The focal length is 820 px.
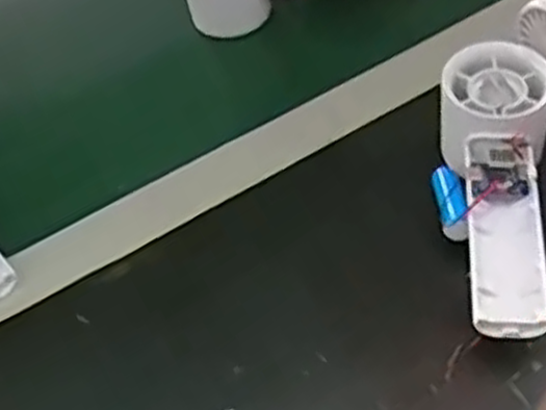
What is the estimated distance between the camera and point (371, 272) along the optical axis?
415 mm

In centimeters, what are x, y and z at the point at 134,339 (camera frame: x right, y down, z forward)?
(-6.8, 6.6, 41.1)

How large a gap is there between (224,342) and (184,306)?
30 millimetres

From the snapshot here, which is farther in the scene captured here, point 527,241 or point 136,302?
point 136,302

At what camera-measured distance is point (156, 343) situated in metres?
0.409

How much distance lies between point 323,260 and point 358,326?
41mm

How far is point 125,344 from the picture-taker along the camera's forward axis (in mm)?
410

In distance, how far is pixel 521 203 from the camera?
1.295 ft

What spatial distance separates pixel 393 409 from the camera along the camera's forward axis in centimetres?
37.0

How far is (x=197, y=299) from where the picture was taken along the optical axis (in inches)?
16.55

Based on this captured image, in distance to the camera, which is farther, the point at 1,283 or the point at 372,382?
the point at 1,283

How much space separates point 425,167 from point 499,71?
0.065 meters

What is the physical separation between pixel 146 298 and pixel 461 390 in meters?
0.164

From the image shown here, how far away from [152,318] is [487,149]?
0.619ft

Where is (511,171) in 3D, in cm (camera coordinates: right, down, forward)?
(11.8, -1.7, 40.2)

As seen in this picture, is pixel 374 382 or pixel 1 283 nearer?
pixel 374 382

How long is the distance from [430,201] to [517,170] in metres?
0.051

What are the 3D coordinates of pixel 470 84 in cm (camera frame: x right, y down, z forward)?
(10.4, -6.3, 42.7)

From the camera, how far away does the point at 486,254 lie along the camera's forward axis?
0.383 m

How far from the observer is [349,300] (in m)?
0.409

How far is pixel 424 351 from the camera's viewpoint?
0.386 m
